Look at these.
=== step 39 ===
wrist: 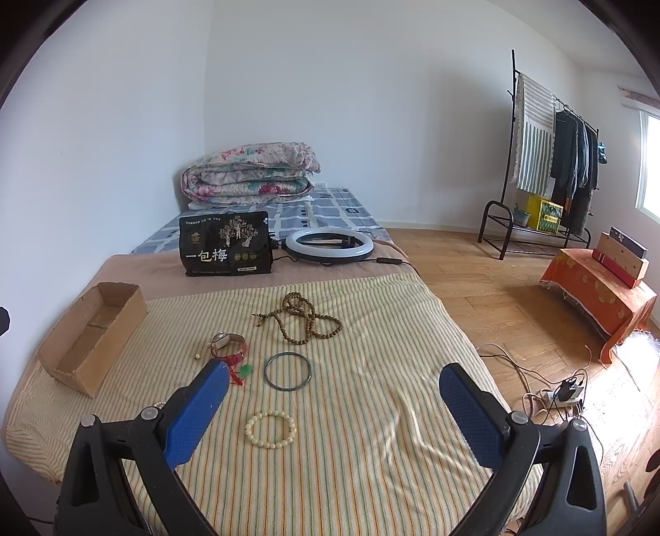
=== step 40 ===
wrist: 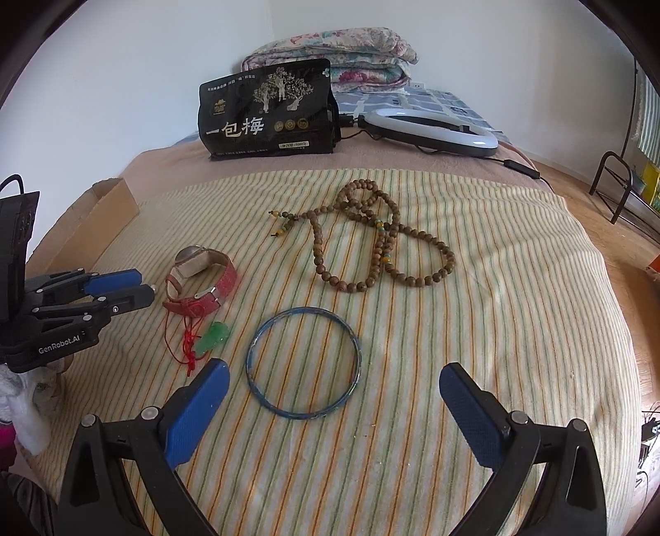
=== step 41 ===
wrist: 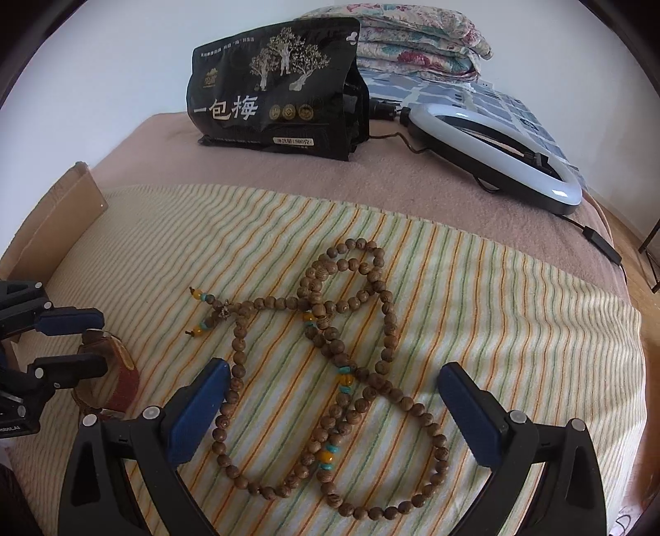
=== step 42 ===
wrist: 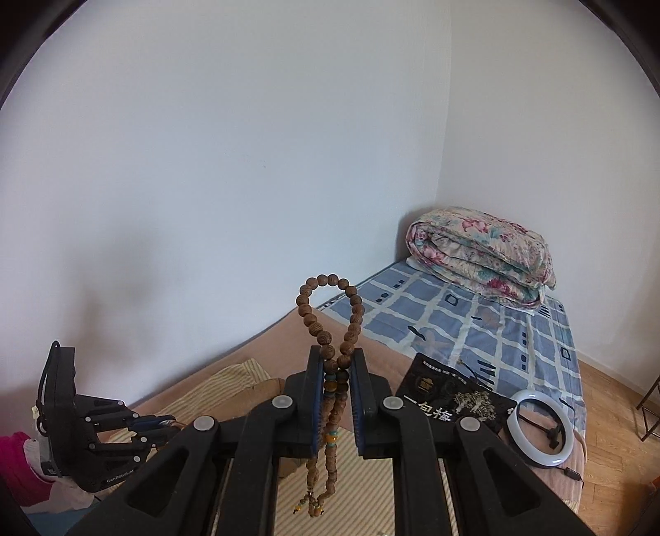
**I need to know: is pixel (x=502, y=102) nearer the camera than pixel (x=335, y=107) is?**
No

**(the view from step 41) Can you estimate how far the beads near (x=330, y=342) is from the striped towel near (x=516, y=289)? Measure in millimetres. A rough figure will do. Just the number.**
124

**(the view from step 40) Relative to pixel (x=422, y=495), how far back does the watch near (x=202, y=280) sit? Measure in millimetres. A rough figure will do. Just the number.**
102

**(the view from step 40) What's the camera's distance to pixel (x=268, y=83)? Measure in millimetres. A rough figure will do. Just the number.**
277

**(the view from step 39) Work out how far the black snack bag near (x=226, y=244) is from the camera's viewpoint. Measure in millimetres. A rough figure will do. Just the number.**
569

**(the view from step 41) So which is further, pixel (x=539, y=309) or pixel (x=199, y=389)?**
pixel (x=539, y=309)

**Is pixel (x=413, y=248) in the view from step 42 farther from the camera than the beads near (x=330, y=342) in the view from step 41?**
Yes

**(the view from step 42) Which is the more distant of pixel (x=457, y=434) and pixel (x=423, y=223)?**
pixel (x=423, y=223)

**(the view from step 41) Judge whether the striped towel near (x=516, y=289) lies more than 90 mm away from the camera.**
Yes

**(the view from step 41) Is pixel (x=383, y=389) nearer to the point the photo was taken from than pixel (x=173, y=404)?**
No

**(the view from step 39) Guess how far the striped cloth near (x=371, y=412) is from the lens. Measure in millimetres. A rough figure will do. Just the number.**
300

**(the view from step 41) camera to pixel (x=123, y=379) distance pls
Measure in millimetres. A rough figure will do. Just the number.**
99

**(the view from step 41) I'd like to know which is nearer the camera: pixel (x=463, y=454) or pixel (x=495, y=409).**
pixel (x=495, y=409)

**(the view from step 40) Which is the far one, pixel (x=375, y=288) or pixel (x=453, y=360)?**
pixel (x=375, y=288)

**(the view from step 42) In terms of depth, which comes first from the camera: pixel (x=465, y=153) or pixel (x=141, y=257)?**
pixel (x=141, y=257)

